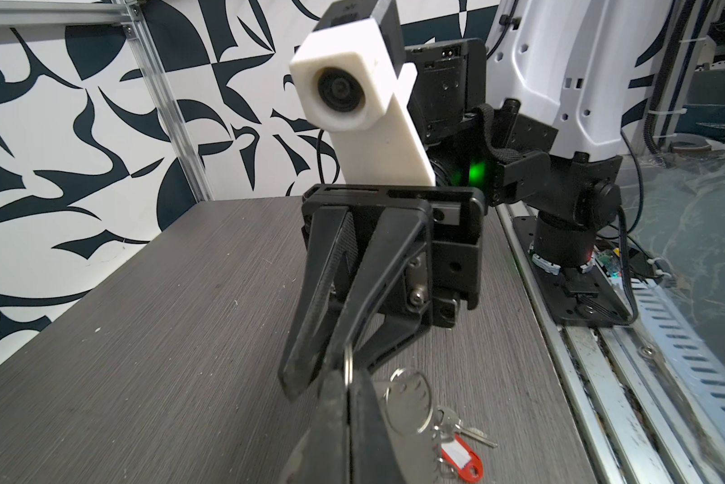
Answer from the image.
How much reach is still needed along the approach axis to get level with the red tag? A rough figure will do. Answer: Approx. 8 centimetres.
Is the red tag found on the right side of the jaws from the camera's view? Answer: Yes.
